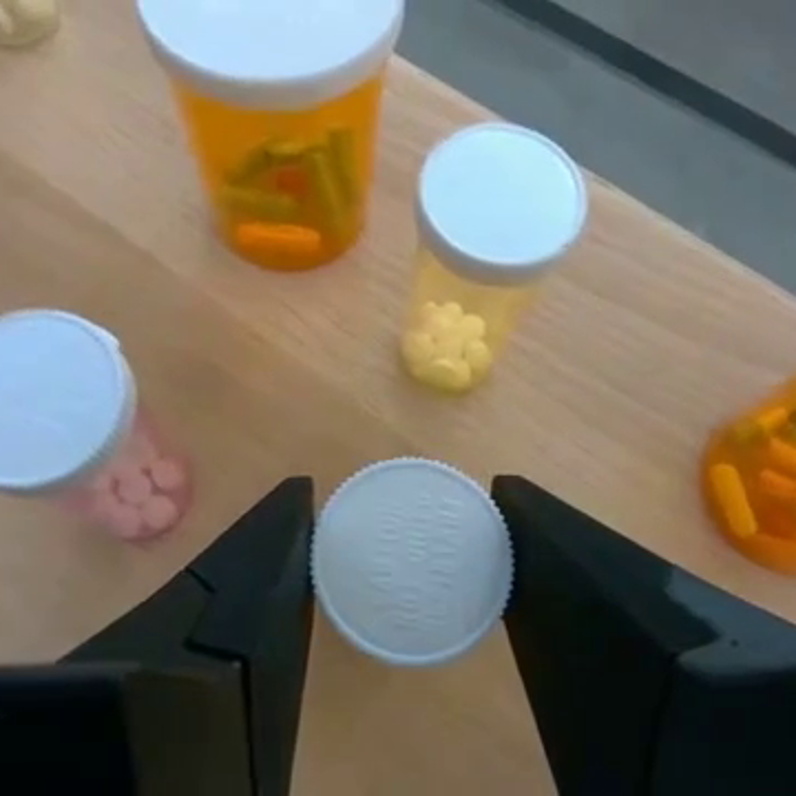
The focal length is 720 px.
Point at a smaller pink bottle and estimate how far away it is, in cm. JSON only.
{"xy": [43, 432], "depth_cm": 9.6}
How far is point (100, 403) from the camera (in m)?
0.10
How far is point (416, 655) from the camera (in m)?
0.09
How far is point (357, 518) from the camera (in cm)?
9.2
